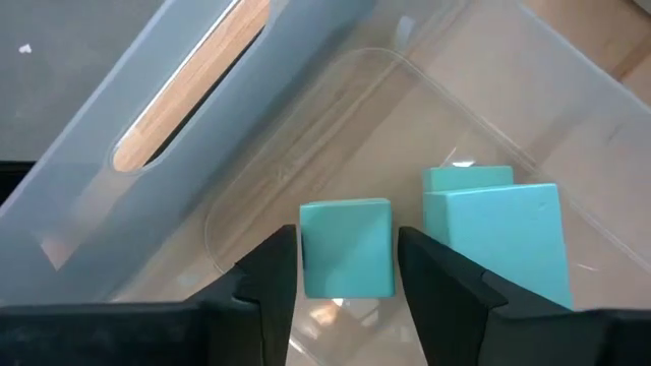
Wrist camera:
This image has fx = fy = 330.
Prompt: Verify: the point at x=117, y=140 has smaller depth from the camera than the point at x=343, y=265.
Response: yep

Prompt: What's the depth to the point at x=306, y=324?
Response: 14.0 cm

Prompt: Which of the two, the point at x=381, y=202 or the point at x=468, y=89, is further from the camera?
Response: the point at x=468, y=89

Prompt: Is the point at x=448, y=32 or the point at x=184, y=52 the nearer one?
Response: the point at x=184, y=52

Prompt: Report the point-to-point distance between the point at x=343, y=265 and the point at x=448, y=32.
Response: 10.2 cm

